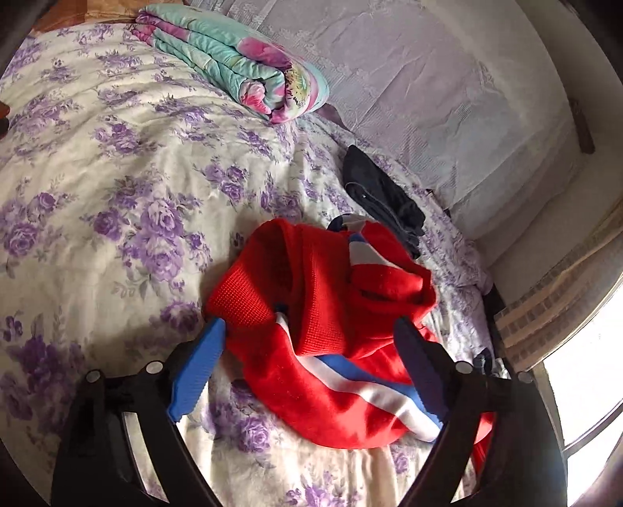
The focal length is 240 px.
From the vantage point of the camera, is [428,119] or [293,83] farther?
[428,119]

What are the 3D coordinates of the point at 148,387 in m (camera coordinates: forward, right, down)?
(0.057, -0.053, 0.043)

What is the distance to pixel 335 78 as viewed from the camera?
1.976 ft

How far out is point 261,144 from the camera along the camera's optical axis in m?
0.257

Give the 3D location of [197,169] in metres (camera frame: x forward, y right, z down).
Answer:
(0.159, -0.084, -0.065)

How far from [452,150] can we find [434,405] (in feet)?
2.772

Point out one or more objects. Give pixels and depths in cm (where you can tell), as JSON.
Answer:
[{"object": "dark garment", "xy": [382, 195]}, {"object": "floral bedspread", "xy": [117, 176], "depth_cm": 10.3}, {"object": "window", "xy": [592, 390]}, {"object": "headboard", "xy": [448, 98], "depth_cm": 56.9}]

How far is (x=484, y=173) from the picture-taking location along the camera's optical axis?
666 millimetres

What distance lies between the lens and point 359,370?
123 millimetres

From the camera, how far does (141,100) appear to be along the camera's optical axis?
15.2 centimetres

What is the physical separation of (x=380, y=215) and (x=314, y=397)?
17.21 inches

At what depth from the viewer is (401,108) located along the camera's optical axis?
0.628 meters

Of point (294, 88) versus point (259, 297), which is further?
point (294, 88)

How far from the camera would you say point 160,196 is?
0.397 feet

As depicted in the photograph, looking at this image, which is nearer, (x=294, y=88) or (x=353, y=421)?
(x=353, y=421)

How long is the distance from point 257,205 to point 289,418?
0.161 metres

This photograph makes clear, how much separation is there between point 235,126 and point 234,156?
6.9cm

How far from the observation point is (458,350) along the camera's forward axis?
424 mm
